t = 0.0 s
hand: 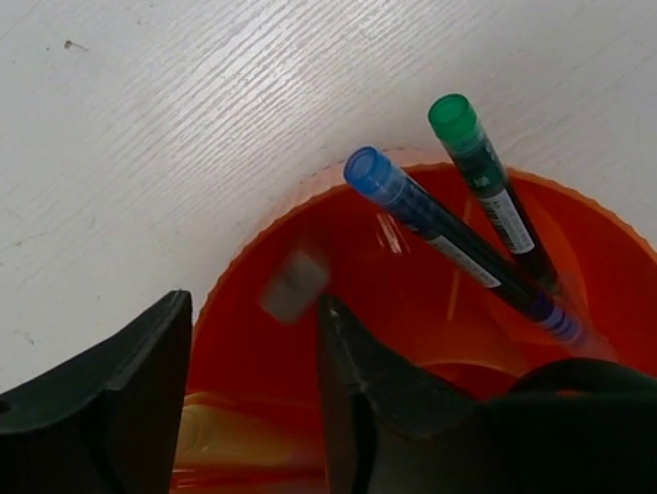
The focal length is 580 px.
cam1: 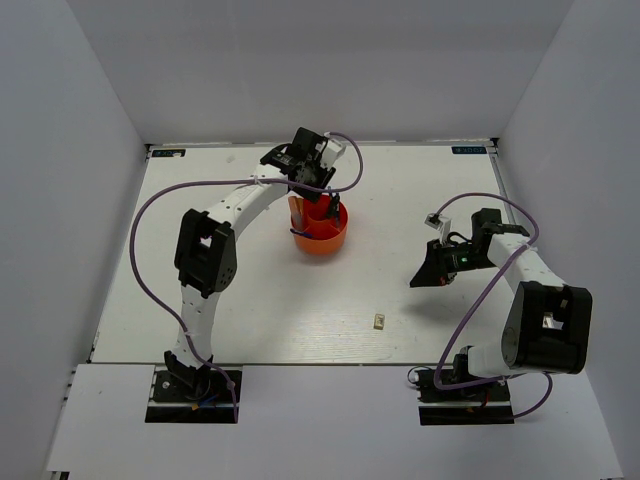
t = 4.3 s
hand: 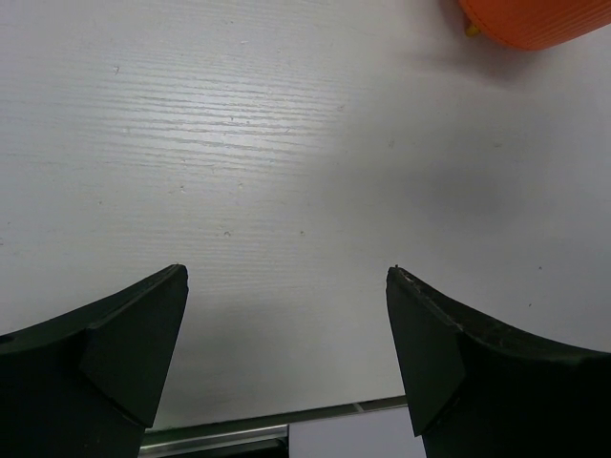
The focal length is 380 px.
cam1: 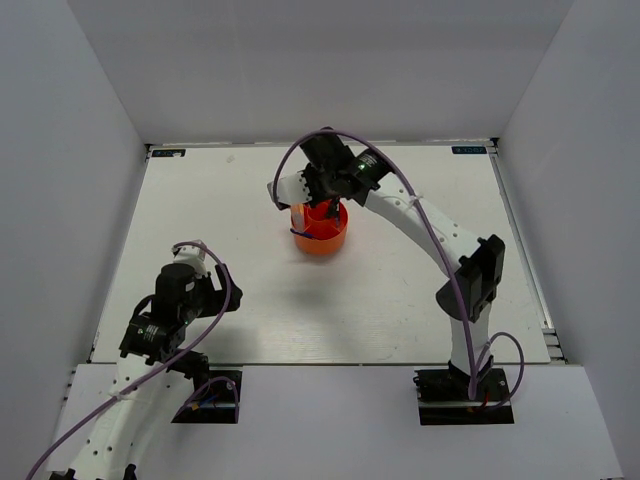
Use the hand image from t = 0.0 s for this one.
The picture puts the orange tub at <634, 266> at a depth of 162 mm.
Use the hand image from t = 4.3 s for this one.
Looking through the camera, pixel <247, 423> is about 268 mm away.
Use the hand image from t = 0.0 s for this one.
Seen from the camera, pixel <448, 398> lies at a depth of 83 mm.
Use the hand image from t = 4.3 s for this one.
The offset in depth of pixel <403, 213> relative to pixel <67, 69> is 72 mm.
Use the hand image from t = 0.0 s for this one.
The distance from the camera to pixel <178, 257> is 252 mm.
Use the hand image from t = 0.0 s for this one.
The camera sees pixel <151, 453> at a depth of 103 mm.
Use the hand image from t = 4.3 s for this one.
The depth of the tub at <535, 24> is 262 mm.
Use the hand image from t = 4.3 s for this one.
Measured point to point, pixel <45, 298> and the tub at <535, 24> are 375 mm apart.
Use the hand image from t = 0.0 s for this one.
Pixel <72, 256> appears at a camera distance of 252 mm.
